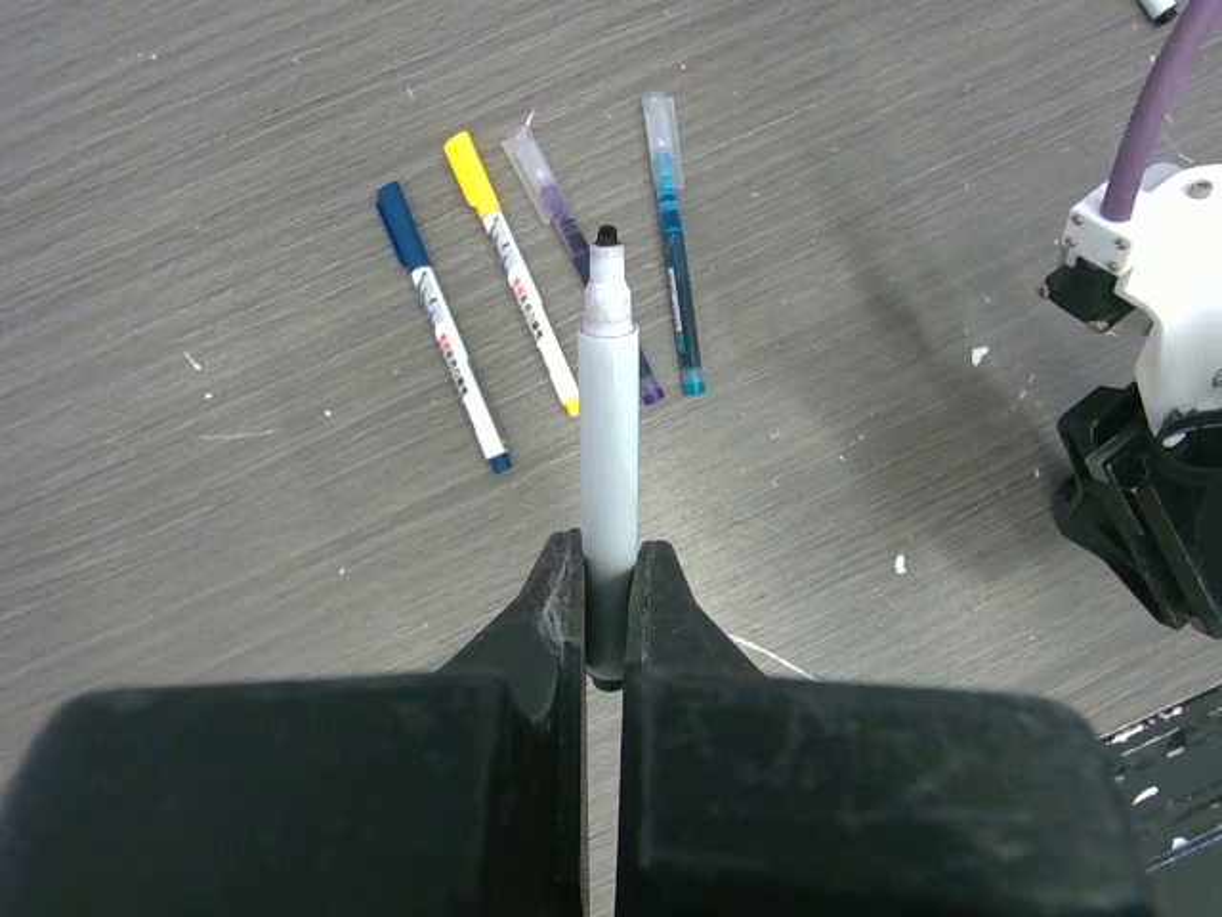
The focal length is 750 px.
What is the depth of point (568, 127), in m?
0.351
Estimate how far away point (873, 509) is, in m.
0.351
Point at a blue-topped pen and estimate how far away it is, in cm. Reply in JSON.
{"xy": [659, 106], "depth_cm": 34.4}
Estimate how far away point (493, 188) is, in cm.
34.9
